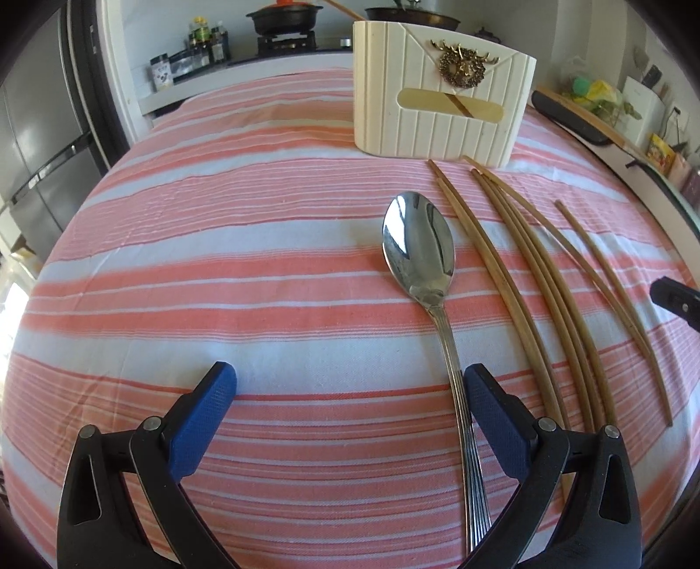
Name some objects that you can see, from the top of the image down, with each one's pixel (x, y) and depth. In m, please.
white plastic container: [481, 122]; 0.179 m
silver metal spoon: [418, 246]; 0.132 m
wooden chopstick: [552, 400]; 0.094 m

